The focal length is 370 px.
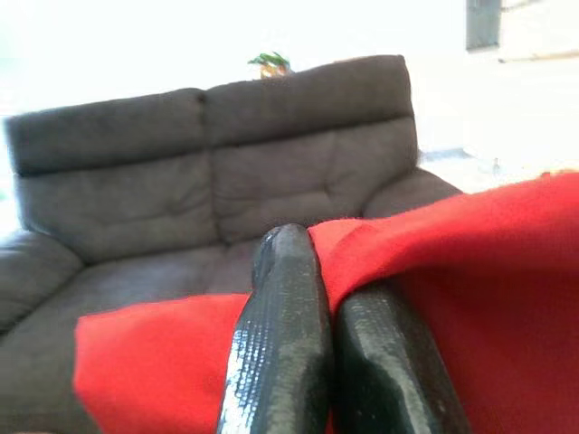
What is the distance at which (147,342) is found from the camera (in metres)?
0.090

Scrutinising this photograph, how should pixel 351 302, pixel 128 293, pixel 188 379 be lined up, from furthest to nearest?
pixel 128 293, pixel 188 379, pixel 351 302

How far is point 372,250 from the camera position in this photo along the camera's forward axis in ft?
0.210

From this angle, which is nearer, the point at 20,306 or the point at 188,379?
the point at 188,379

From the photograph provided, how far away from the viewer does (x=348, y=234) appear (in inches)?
2.84

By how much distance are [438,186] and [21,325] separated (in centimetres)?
110.3

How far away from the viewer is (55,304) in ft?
3.025

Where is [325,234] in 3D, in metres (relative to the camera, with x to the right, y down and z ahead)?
(0.007, 0.004, 0.079)

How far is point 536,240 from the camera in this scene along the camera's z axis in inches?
2.47

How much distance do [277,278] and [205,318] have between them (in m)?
0.041

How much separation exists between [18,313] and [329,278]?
1.093m

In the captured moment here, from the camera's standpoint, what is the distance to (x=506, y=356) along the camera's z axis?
76 millimetres

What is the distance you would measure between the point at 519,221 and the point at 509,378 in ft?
0.118

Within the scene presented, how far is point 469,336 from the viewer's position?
0.074 meters

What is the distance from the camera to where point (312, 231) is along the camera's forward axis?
0.088 metres

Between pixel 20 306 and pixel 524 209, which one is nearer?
pixel 524 209

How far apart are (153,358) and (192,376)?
11 mm

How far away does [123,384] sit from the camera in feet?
0.278

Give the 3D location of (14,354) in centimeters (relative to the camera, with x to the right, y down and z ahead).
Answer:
(-62.9, 31.9, 83.6)

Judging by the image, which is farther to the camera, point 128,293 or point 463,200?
point 128,293

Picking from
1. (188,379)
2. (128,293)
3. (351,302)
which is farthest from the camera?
(128,293)

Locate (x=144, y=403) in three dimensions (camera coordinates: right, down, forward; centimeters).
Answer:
(-3.3, 4.2, 8.2)
